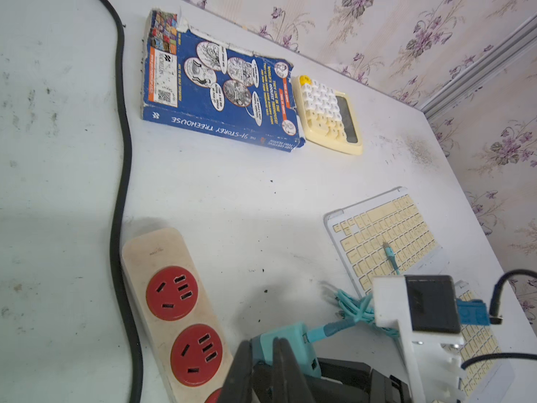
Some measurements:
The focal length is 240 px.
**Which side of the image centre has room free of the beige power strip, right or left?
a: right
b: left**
a

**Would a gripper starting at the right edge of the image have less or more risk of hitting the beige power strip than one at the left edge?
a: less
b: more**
a

